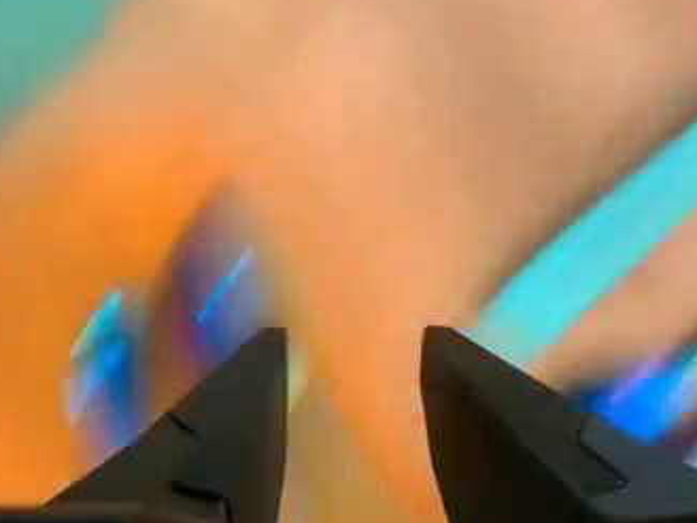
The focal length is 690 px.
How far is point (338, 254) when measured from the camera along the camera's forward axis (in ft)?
0.66

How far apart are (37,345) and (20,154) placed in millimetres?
61

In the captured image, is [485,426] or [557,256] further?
[557,256]

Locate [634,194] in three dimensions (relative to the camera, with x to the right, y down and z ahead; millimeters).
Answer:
(74, -18, 185)

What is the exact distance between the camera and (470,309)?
198 millimetres

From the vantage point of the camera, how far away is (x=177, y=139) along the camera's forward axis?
0.20 meters

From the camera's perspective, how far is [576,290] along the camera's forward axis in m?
0.19

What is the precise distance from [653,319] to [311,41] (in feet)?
0.39

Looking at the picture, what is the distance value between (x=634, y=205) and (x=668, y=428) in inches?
2.49

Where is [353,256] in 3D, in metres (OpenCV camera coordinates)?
(0.001, -0.002, 0.199)

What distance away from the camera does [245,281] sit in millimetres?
205

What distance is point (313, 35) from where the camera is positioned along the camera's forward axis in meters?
0.19

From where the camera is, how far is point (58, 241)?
0.690 ft

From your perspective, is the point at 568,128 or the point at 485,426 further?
the point at 568,128

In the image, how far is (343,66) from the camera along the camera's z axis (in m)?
0.19

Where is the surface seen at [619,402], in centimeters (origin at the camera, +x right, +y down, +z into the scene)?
(7.5, 3.9, 19.7)

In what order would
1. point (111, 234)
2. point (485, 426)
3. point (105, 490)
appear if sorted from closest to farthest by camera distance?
1. point (105, 490)
2. point (485, 426)
3. point (111, 234)

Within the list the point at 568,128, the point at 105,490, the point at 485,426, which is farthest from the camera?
the point at 568,128

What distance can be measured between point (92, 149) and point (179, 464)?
0.528 ft

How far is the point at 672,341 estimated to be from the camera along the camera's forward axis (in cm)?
19.3

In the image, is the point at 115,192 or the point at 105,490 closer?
the point at 105,490
